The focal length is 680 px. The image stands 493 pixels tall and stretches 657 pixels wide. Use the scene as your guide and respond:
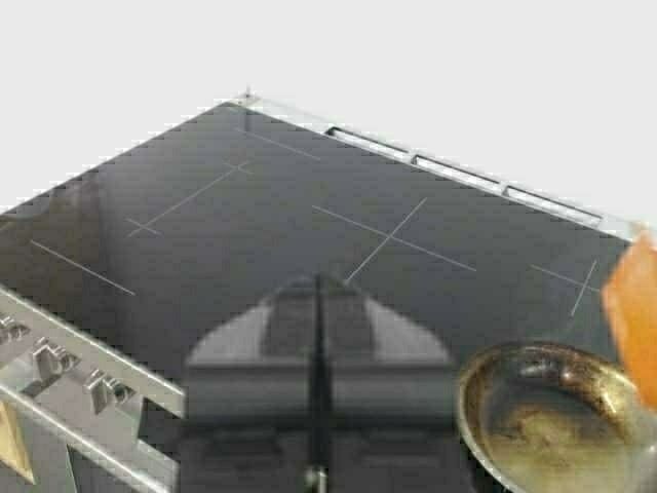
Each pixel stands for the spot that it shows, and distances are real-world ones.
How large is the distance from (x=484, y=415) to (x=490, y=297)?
0.166m

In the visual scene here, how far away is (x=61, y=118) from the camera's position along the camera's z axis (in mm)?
964

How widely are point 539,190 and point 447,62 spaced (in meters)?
0.211

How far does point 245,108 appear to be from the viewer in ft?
3.422

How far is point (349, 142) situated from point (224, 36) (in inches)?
10.71

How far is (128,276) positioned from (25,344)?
5.18 inches

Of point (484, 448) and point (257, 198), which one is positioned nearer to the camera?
point (484, 448)

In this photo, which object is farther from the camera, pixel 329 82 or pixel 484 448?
pixel 329 82

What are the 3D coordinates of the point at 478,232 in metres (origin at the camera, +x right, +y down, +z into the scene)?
(0.180, -0.042, 0.817)

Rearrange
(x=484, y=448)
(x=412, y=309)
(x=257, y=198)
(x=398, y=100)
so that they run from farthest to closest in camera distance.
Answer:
(x=398, y=100) → (x=257, y=198) → (x=412, y=309) → (x=484, y=448)

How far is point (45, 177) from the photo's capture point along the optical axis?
0.834 metres

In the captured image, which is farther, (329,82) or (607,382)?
(329,82)

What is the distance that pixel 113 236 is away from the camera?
2.433 ft

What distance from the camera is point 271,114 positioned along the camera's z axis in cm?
103.6

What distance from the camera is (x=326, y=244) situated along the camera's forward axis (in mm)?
766

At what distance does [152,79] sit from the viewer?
1.105 metres

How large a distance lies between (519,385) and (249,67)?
26.86 inches

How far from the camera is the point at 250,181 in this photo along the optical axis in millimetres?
865

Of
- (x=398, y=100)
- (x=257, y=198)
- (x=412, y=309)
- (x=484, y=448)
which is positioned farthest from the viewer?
(x=398, y=100)

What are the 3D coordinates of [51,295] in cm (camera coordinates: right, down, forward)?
(-26.6, 2.7, 65.5)

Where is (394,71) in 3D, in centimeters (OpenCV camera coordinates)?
(9.2, -27.2, 94.1)

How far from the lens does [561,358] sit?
61.5cm

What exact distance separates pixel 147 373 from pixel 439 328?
280 millimetres
